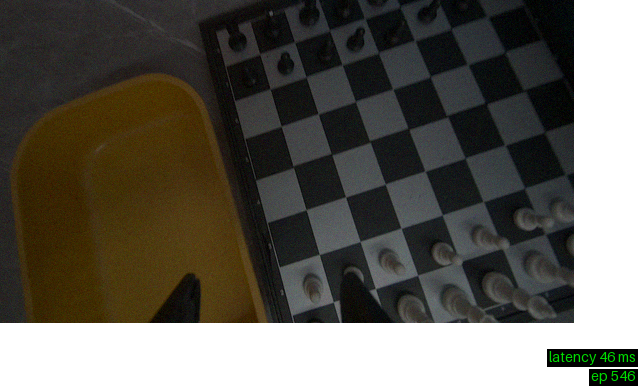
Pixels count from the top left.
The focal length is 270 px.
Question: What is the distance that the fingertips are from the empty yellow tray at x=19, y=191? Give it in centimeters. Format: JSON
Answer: {"value_cm": 22.8}

